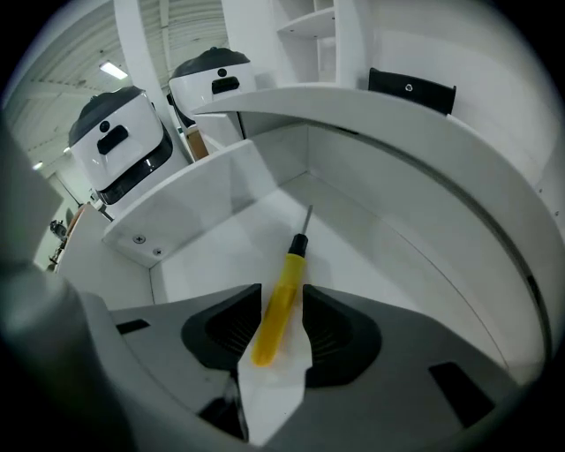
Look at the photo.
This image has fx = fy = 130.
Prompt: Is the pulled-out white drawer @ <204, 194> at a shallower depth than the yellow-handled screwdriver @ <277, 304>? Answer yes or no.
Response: No.

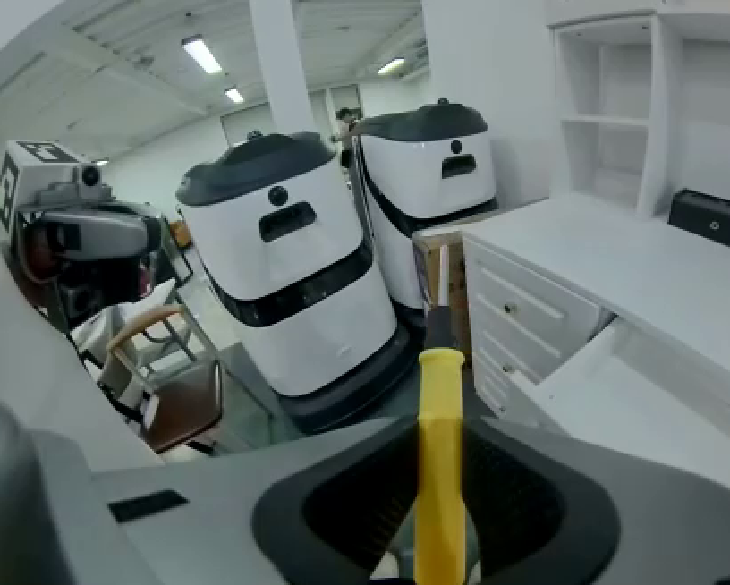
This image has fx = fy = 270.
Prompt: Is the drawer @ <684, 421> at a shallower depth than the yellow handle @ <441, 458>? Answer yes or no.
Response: No.

